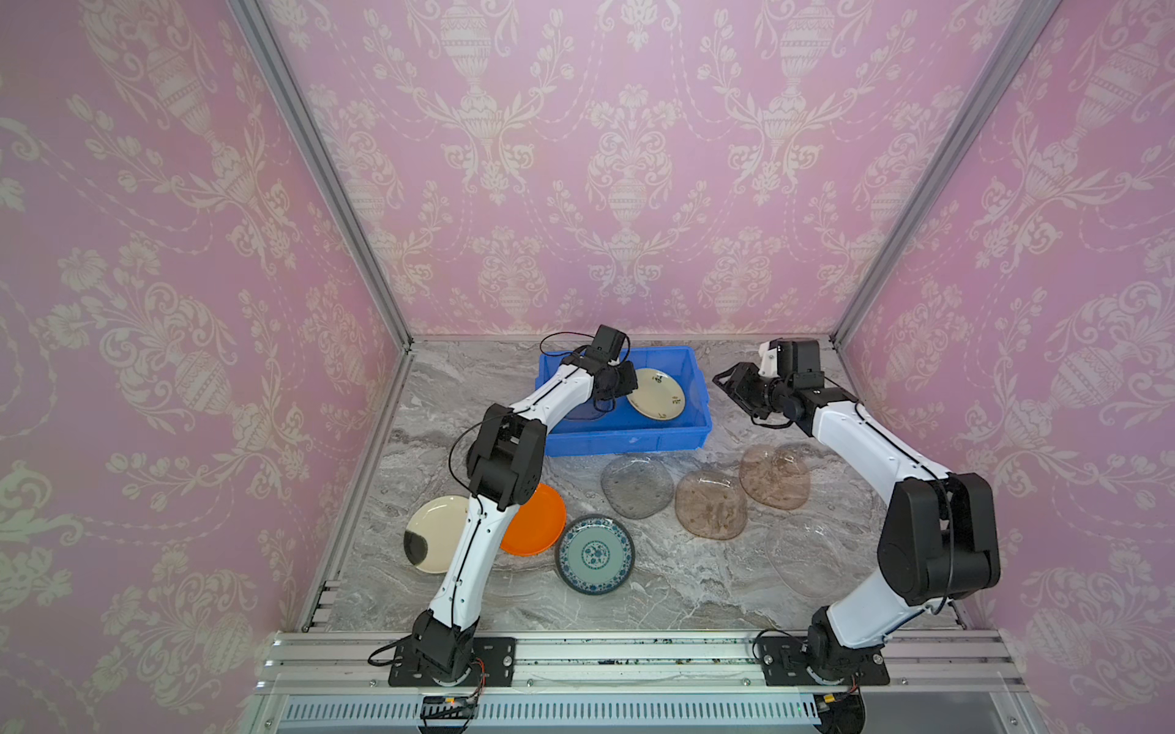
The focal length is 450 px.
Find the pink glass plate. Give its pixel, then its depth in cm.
(772, 477), 97.6 cm
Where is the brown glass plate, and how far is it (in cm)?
(711, 504), 93.6 cm
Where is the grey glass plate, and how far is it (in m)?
(637, 486), 0.961 m
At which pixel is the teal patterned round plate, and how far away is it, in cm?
(595, 555), 86.6 cm
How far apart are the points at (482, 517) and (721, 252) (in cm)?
79.1
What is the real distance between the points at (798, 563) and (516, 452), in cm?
59.4
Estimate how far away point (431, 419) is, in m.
1.077
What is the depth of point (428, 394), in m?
1.125
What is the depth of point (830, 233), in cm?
103.0
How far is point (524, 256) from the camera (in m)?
1.077
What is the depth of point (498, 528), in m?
0.651
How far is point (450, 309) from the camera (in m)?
1.206
